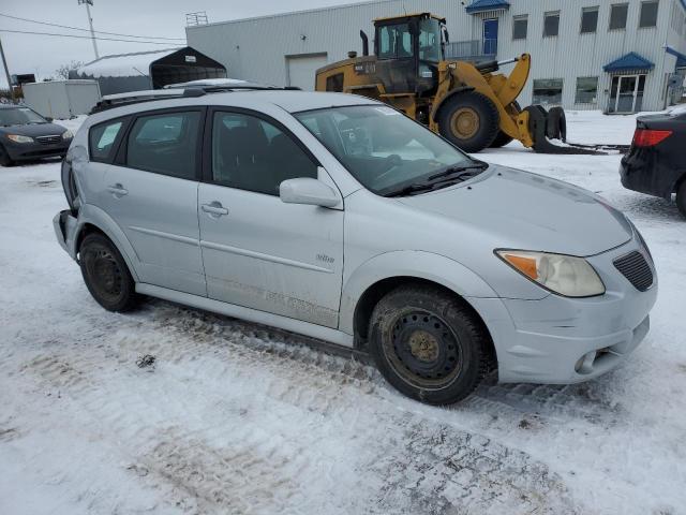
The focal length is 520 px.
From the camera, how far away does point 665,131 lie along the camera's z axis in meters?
5.59

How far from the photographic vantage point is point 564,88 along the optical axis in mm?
29219

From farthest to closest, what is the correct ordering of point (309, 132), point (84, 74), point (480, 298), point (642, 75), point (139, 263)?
point (84, 74) → point (642, 75) → point (139, 263) → point (309, 132) → point (480, 298)

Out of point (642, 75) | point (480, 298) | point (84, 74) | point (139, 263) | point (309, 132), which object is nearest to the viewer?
point (480, 298)

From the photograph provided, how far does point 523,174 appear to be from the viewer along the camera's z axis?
366cm

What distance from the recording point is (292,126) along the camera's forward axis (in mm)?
3168

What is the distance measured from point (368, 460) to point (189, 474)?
846mm

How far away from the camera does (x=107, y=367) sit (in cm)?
340

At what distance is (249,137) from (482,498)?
95.7 inches

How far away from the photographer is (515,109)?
475 inches

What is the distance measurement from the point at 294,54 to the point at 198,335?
35756mm

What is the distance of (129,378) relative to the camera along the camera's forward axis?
3.27 meters

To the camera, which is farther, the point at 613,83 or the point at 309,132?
the point at 613,83

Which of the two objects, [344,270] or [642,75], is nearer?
[344,270]

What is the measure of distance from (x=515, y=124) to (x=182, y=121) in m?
9.21

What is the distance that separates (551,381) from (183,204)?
2484 mm

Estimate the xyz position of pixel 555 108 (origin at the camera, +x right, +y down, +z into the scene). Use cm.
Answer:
(470, -328, 1152)

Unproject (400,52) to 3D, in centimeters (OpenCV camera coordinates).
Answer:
(132, -471, 1198)

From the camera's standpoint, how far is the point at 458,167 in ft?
11.6

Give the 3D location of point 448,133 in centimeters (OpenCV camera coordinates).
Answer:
(238, -279, 1176)

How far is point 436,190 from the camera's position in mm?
3021

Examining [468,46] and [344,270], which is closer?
[344,270]

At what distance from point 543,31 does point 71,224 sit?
1207 inches
